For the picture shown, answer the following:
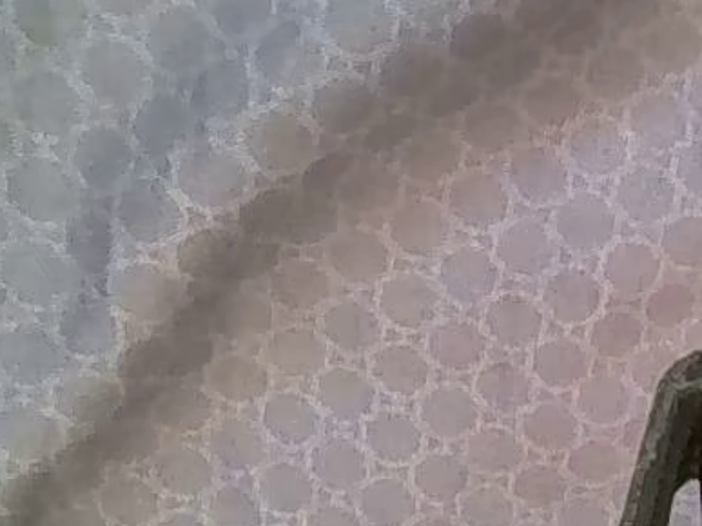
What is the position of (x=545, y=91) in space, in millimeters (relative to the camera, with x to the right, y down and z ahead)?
(23, -20, 139)

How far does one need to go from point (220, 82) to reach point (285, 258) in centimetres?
2.3

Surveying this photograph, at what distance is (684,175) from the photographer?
0.140 m

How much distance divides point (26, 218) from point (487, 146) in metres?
0.051

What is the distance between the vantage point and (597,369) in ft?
0.483

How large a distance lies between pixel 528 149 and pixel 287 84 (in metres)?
0.029

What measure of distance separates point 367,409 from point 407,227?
0.024 metres

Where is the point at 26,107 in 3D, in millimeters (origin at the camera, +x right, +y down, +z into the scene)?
(-33, -16, 140)

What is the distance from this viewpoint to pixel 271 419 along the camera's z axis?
0.505ft

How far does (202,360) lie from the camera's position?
15.2 centimetres

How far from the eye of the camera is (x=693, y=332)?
0.146m

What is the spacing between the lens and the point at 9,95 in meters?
0.140

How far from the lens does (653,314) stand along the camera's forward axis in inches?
5.70

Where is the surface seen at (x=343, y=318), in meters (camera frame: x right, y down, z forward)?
(0.000, 0.007, 0.149)

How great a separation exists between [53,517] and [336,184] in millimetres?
58

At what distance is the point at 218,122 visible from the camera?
0.136 m

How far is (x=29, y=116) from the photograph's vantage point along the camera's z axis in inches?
5.50
